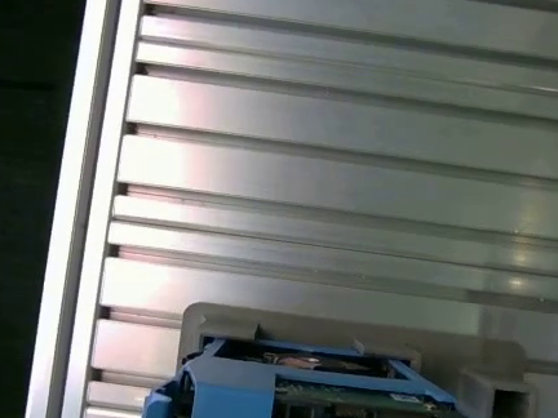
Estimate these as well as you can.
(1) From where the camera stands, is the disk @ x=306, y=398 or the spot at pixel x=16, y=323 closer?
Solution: disk @ x=306, y=398
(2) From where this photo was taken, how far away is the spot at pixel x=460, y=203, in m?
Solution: 0.329
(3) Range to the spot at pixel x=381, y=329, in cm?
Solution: 31.7
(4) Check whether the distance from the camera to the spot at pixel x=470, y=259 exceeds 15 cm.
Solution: yes
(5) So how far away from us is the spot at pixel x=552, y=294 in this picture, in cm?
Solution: 32.3
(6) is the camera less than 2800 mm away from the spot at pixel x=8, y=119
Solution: yes
